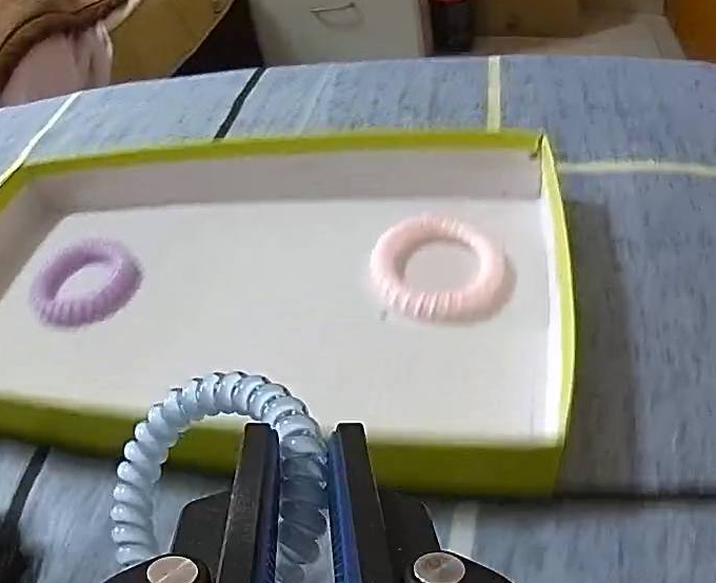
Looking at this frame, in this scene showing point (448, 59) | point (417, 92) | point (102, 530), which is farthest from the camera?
point (448, 59)

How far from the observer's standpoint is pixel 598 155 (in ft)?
0.980

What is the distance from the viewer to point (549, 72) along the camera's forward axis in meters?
0.360

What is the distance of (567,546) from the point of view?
6.77 inches

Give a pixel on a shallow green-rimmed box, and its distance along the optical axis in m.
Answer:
(565, 313), 0.196 m

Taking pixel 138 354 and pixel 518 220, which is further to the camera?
pixel 518 220

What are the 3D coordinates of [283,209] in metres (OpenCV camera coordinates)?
(-0.035, -0.039, 0.303)

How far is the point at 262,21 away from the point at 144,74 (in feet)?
1.410

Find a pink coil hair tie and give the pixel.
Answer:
(441,271)

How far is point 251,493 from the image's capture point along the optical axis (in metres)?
0.092

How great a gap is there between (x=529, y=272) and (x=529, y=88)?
0.150 m

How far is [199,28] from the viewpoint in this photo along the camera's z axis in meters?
1.209

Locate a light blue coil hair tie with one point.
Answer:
(193, 409)

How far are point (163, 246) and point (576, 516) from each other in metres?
0.217

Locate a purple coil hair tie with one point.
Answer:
[86,282]

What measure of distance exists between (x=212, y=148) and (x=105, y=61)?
757 mm

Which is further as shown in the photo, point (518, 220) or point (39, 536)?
point (518, 220)

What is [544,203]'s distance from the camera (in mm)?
271

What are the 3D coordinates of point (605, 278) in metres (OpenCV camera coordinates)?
(0.098, -0.005, 0.244)

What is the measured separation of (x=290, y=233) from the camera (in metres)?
0.289

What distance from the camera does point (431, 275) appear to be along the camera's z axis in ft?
0.845
